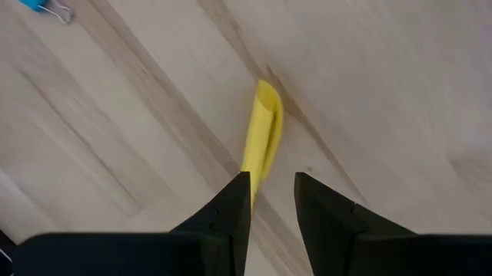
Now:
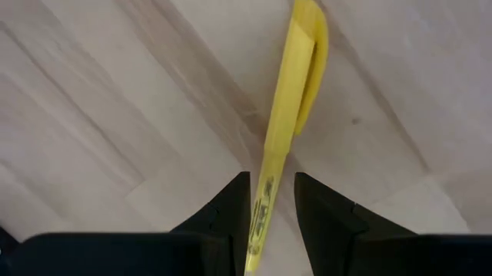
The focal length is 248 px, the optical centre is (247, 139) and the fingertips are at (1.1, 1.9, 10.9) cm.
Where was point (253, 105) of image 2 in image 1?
[230, 155]
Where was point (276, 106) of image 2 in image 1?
[246, 159]
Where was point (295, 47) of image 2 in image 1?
[259, 118]
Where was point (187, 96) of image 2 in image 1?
[179, 146]
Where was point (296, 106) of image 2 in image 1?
[261, 157]
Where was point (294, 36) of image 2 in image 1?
[258, 109]
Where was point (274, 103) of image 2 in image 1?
[245, 155]
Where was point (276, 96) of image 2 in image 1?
[246, 152]
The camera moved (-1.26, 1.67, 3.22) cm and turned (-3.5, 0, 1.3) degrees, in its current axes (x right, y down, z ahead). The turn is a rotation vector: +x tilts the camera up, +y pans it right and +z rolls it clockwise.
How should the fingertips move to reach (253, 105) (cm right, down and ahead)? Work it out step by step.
Same point in image 1: (230, 155)
Lens distortion: small
Without the rotation = (230, 155) rotated by (3.5, 0, -1.3) degrees = (230, 140)
Parallax in y = 140 - 105 = 35 px
Pixels from centre = 140 - 139 = 1 px
Depth = (focal length * move down - pixels from centre * move ahead) / parallax = (248 * 1.67 - 1 * 3.22) / 35 = (414.16 - 3.22) / 35 = 410.94 / 35 = 11.7 cm
Right of the camera = (x - centre x) * depth / focal length = (253 - 247) * 11.7 / 248 = 0.3 cm
Down from the camera = (y - centre y) * depth / focal length = (105 - 139) * 11.7 / 248 = -1.6 cm
Offset = (right, down, depth) - fingertips = (0.3, -1.6, 11.7) - (1.1, 1.9, 10.9) = (-0.8, -3.5, 0.8) cm
Would closing now pinch that exact spot? no
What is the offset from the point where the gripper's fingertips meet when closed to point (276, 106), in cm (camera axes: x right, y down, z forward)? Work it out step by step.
Same point in image 1: (246, 159)
Lens distortion: small
Without the rotation = (246, 159) rotated by (3.5, 0, -1.3) degrees = (246, 144)
Parallax in y = 144 - 106 = 38 px
Pixels from centre = 144 - 139 = 5 px
Depth = (focal length * move down - pixels from centre * move ahead) / parallax = (248 * 1.67 - 5 * 3.22) / 38 = (414.16 - 16.1) / 38 = 398.06 / 38 = 10.5 cm
Right of the camera = (x - centre x) * depth / focal length = (276 - 247) * 10.5 / 248 = 1.2 cm
Down from the camera = (y - centre y) * depth / focal length = (106 - 139) * 10.5 / 248 = -1.4 cm
Offset = (right, down, depth) - fingertips = (1.2, -1.4, 10.5) - (1.1, 1.9, 10.9) = (0.1, -3.3, -0.4) cm
Would closing now pinch that exact spot? no
